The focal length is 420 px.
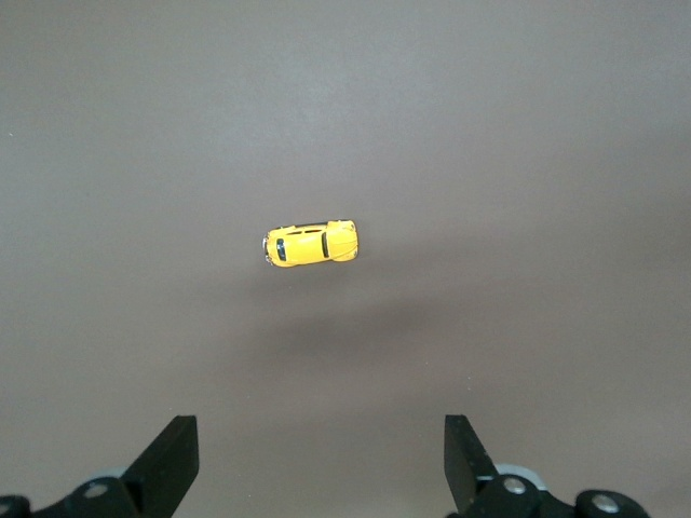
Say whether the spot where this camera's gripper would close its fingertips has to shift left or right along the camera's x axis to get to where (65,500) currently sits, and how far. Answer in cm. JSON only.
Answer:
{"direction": "left", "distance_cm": 5.8}

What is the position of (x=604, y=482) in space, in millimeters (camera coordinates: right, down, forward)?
(363, 312, 590)

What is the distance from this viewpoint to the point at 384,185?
0.489 meters

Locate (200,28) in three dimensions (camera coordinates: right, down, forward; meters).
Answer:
(-0.159, -0.253, 0.445)

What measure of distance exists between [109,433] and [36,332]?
159 mm

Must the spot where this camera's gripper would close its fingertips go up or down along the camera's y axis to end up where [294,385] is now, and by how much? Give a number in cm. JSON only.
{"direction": "down", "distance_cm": 9.6}

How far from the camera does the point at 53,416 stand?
1.766 ft

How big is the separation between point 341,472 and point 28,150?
0.552m

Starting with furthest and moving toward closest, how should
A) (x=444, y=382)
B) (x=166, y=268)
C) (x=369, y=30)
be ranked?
(x=444, y=382) → (x=166, y=268) → (x=369, y=30)

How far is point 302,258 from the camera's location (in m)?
0.472

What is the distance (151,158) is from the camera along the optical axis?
1.551 feet

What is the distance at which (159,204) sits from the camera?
19.07 inches

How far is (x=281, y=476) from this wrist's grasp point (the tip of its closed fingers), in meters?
0.473

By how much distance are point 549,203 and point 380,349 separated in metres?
0.272

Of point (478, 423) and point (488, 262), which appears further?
point (478, 423)

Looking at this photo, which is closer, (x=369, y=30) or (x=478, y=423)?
(x=369, y=30)

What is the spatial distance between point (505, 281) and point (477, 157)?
0.513 ft

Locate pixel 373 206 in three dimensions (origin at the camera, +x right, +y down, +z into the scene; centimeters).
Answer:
(2.8, -6.7, 49.4)

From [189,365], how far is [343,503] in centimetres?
29.0

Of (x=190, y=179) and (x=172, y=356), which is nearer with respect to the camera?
(x=190, y=179)

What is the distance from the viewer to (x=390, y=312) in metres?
0.523

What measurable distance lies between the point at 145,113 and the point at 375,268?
31.4 centimetres

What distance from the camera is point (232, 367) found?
20.95 inches

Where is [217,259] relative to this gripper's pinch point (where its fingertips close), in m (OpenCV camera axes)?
(-0.147, -0.067, 0.337)

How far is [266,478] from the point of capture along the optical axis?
0.570 metres

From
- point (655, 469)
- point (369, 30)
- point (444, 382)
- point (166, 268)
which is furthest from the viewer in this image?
point (655, 469)

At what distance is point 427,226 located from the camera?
50.1 cm
